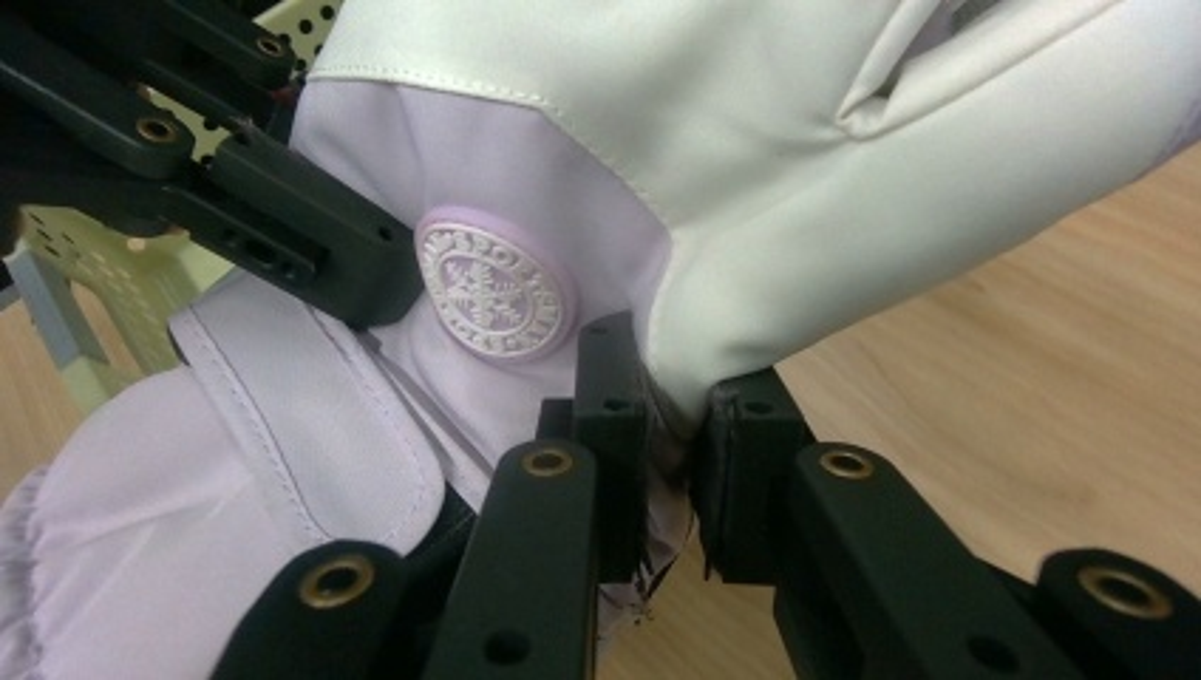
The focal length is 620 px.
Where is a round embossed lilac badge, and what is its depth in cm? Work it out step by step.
Pixel: (497, 290)
Endpoints: (422, 220), (548, 346)
Size in pixels = √((548 - 422)² + (346 - 220)²) = 178 px
Actual size ≈ 2.8 cm
Depth = focal length × actual size / size in pixels = 620 × 2.8 / 178 = 9.8 cm
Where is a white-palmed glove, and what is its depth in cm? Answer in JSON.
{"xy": [732, 168], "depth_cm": 7.9}
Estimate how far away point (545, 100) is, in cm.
8.0
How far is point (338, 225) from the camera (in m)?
0.089
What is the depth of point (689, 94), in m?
0.075
